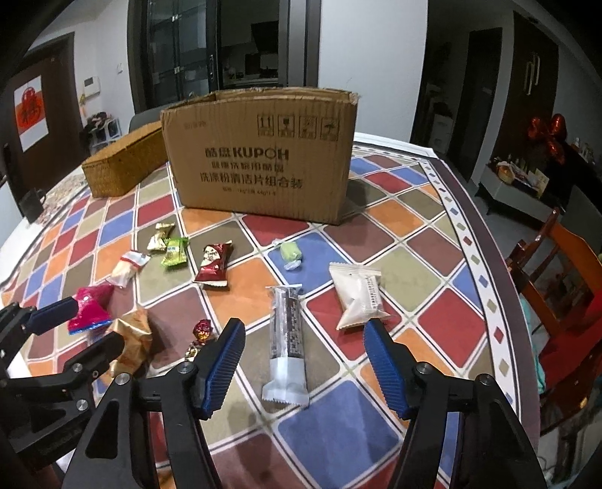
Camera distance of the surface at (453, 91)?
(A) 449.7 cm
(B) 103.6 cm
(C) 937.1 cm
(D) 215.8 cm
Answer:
D
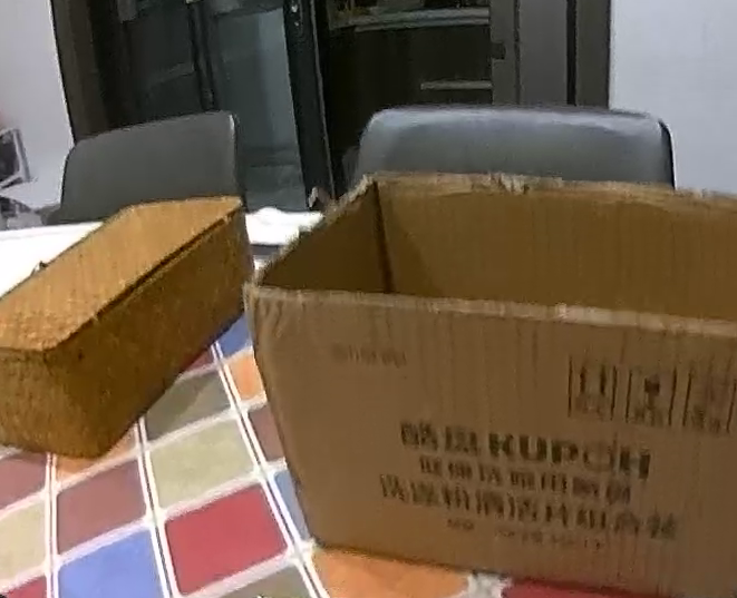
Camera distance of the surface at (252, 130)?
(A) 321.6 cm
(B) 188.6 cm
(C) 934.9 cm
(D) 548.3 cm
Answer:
B
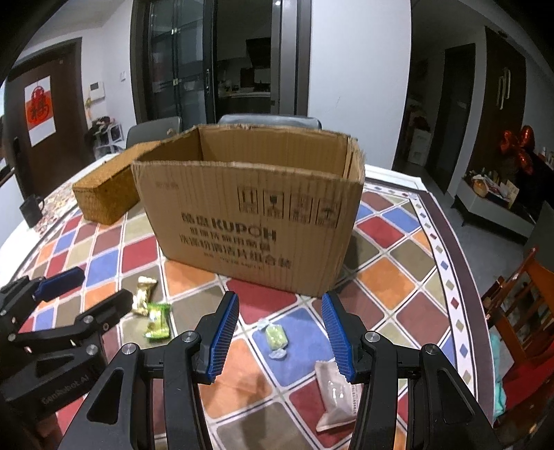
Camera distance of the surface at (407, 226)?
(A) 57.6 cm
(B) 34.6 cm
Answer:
B
